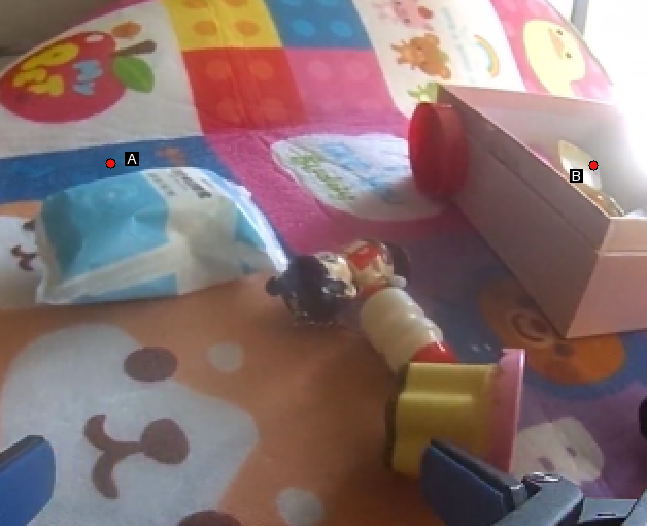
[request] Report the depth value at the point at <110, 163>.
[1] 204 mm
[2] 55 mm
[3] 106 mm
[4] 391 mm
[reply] [4]
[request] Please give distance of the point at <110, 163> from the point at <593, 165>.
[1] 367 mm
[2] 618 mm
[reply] [1]
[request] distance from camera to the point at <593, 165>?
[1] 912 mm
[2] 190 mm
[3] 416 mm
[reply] [3]
